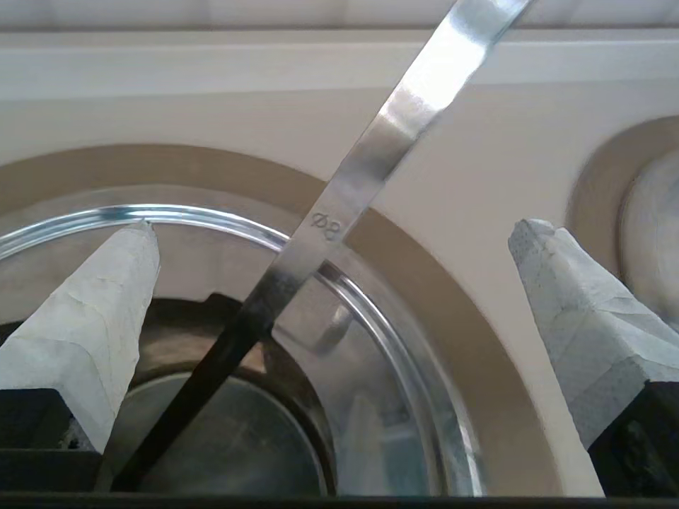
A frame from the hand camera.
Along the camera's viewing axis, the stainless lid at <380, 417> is 0.175 m out.
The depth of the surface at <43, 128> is 0.227 m.
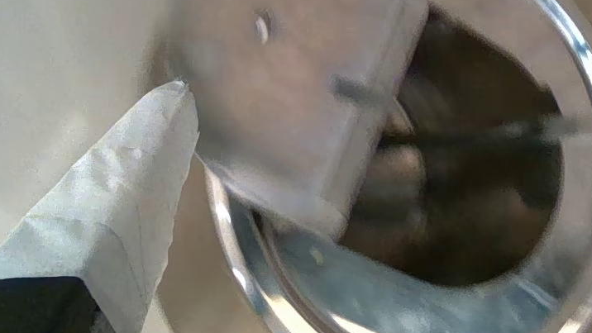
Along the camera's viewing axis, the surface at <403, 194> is 0.273 m out.
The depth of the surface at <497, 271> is 0.280 m.
